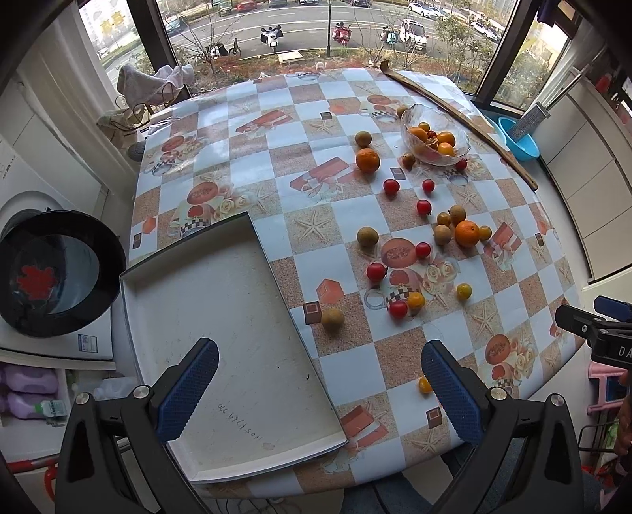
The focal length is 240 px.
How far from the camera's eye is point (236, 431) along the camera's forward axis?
0.756ft

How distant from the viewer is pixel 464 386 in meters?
0.069

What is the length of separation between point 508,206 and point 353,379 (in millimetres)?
400

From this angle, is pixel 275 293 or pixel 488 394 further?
pixel 275 293

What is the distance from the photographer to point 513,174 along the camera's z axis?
0.359 m

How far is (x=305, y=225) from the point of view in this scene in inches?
12.41

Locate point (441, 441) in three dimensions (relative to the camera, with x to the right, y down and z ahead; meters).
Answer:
(0.157, 0.218, 0.224)

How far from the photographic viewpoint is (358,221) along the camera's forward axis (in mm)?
318

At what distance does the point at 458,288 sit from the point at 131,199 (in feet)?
4.652

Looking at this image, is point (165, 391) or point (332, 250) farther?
point (332, 250)

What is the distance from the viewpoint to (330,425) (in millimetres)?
239

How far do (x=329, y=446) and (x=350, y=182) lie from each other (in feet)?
1.124

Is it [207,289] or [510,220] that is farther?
[510,220]

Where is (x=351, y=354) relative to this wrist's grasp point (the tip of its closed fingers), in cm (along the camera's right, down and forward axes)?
(3.9, 6.2, 13.8)

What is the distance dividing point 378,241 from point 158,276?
0.306 meters

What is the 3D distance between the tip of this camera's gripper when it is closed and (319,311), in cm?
15.3

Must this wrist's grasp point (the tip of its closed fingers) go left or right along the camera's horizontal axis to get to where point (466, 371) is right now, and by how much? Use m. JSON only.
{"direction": "right", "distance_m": 0.059}

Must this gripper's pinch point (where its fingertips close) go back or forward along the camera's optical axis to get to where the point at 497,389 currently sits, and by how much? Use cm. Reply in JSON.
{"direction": "back", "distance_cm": 6.7}

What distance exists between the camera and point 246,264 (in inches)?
11.63

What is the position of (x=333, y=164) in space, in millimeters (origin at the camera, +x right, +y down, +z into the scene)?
(23, -162, 347)

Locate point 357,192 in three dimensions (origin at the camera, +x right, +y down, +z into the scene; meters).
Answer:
(0.056, -0.111, 0.332)

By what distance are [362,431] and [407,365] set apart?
0.319 ft

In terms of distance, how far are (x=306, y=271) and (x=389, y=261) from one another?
0.348 feet

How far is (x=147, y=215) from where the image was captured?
321mm

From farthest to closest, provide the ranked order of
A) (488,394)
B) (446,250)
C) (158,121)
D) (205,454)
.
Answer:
(158,121), (446,250), (205,454), (488,394)

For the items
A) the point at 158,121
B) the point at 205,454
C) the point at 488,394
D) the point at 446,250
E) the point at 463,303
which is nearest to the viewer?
the point at 488,394

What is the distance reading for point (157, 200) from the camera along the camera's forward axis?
1.082ft
